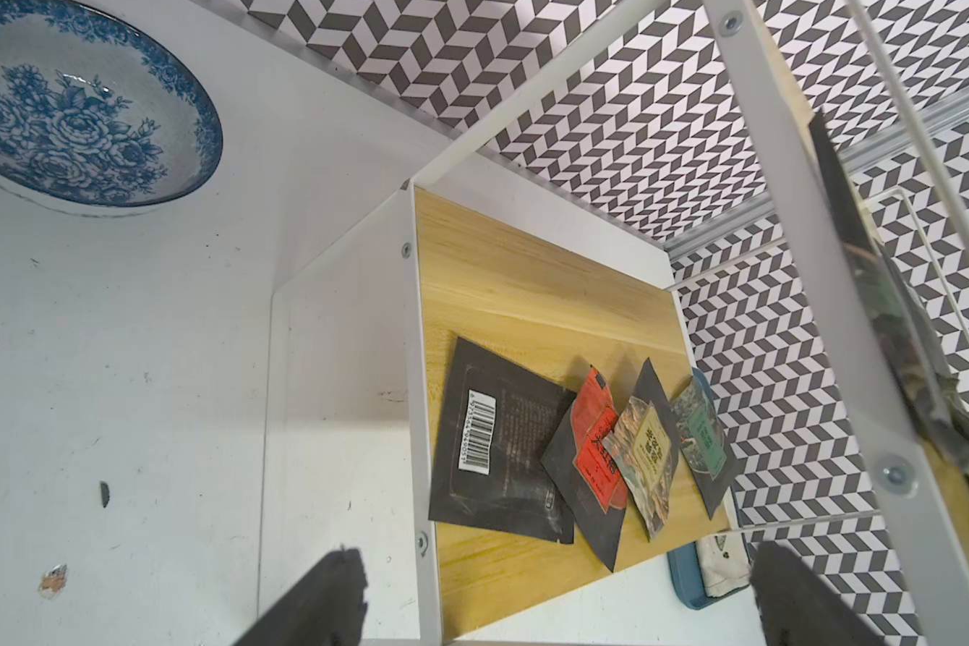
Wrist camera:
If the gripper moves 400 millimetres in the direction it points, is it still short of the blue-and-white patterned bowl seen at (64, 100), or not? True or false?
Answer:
false
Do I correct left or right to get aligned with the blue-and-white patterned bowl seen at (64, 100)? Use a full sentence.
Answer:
Aligning the TCP with the blue-and-white patterned bowl seen at (64, 100) requires a shift to the left.
